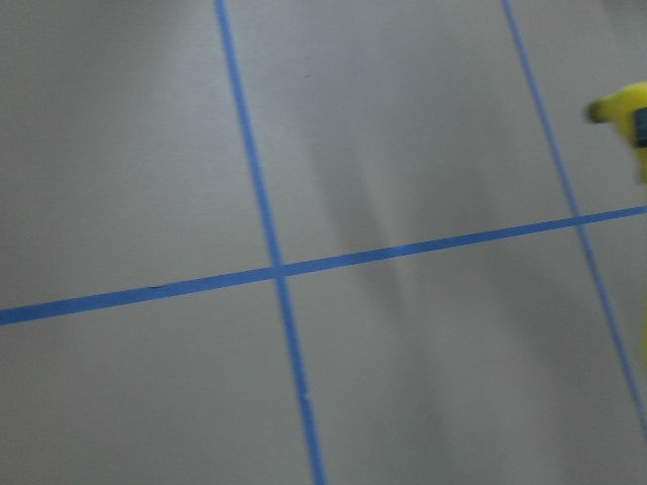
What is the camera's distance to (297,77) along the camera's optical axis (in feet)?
1.480

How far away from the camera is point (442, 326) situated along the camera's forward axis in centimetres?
44.1

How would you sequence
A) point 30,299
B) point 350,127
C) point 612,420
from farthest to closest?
point 612,420 > point 350,127 > point 30,299

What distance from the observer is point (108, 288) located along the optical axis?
1.089ft

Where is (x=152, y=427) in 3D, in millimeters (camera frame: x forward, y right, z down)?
(319, -116, 125)

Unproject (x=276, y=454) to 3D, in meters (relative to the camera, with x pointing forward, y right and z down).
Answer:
(0.347, -0.035, 0.155)

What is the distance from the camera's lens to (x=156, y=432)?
1.047ft

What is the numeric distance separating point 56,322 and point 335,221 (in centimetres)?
23.1

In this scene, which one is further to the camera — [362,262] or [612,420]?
[612,420]

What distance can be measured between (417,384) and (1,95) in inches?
15.67

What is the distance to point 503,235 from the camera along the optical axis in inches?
19.98

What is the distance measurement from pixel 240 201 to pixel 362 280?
0.419 feet

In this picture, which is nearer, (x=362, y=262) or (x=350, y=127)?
(x=362, y=262)

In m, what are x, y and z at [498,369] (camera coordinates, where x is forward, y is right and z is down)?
(0.455, 0.170, 0.121)

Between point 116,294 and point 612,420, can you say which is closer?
point 116,294

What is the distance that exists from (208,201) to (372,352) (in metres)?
0.187

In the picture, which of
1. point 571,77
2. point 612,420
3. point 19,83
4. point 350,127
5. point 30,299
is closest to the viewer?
point 30,299

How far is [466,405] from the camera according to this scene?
1.405ft

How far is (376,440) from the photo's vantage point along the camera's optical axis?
15.08 inches

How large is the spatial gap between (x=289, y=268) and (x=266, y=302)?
3.6 cm

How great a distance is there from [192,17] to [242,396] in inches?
12.98

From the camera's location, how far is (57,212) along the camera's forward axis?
332 mm

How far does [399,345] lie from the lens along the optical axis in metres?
0.417
